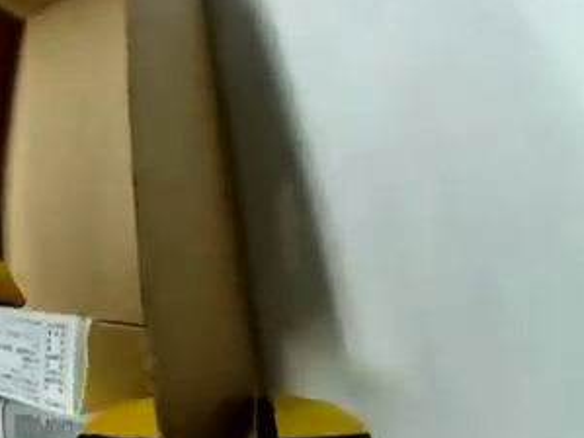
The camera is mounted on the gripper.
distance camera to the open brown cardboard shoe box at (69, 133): 19 centimetres
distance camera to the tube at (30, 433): 13 centimetres
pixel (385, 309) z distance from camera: 15 centimetres
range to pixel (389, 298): 15 centimetres
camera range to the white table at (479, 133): 16 centimetres
